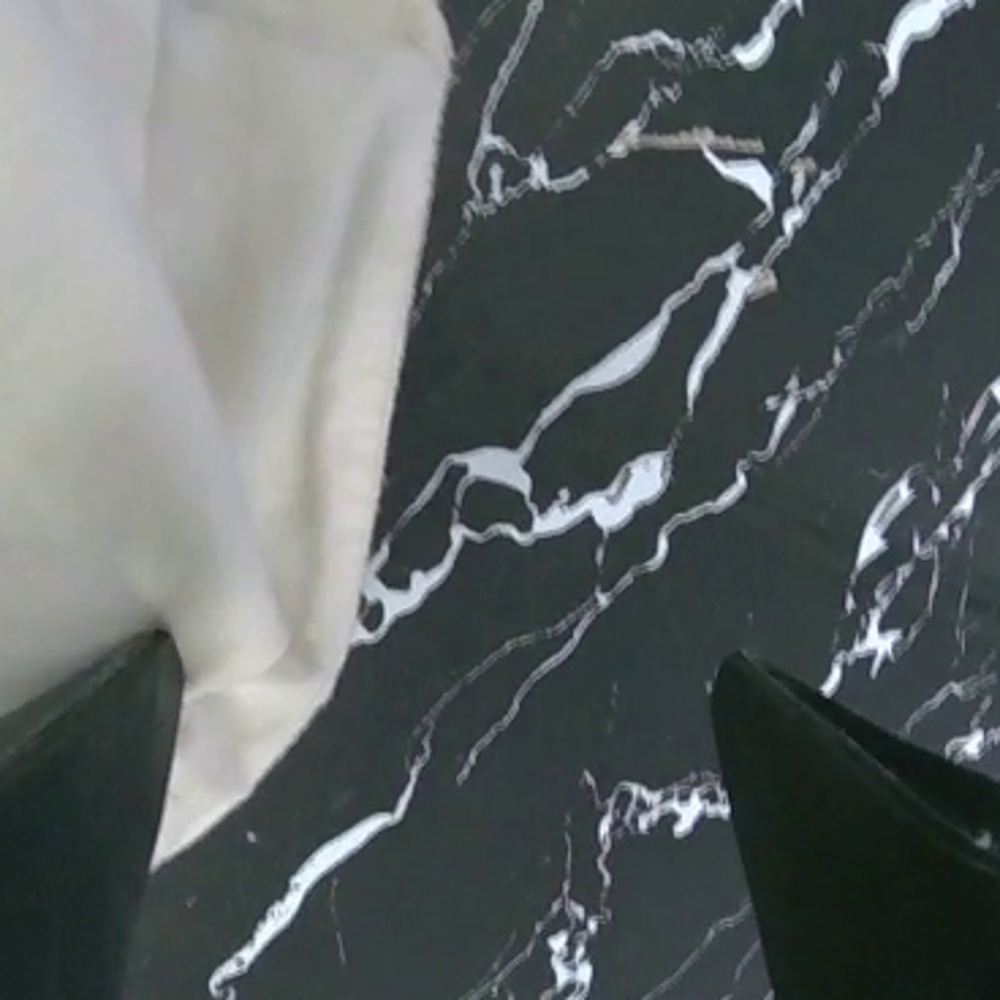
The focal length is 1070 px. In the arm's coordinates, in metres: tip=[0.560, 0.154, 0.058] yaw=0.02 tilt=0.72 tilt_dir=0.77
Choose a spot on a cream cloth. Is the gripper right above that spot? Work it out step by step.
Cream cloth: at (4, 183)
Where the gripper would land: (333, 579)
Error right in the image ≈ -0.045 m
Error up in the image ≈ 0.066 m
Image right, in the arm's axes = (cos(yaw), sin(yaw)) = (cos(0.02), sin(0.02)) = (1.000, 0.020)
Image up, in the arm's axes = (-sin(yaw), cos(yaw)) = (-0.020, 1.000)
Move = error right × image right + error up × image up = -0.045 × (1.000, 0.020) + 0.066 × (-0.020, 1.000) = (-0.046, 0.065) m
New position = tip + move = (0.560, 0.154) + (-0.046, 0.065) = (0.514, 0.219) m
Distance to move = √((-0.046)² + 0.065²) = 0.080 m
Lined up (within 0.02 m)? 0.080 ≥ 0.02, so no
